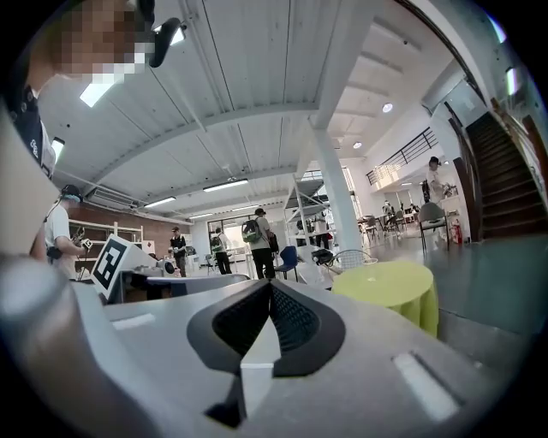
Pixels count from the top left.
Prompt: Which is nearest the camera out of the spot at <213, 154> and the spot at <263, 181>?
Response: The spot at <213, 154>

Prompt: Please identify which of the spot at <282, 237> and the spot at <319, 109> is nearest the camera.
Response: The spot at <319, 109>

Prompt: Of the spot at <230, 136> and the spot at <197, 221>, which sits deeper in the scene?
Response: The spot at <197, 221>

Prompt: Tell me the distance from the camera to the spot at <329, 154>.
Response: 5.6 feet

